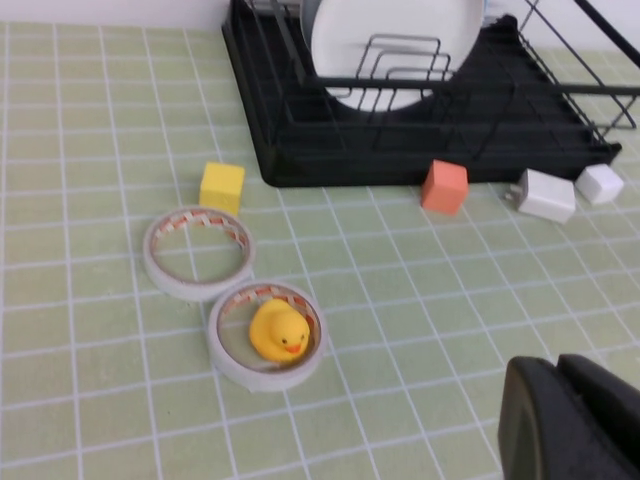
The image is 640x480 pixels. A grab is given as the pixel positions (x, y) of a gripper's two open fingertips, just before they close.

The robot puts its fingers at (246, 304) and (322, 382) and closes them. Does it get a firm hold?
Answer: Yes

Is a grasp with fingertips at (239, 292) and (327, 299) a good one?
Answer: No

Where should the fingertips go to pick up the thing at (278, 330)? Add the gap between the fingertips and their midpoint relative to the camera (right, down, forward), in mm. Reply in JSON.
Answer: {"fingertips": [[236, 325], [338, 351]], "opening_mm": 83, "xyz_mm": [-23, 72, 478]}

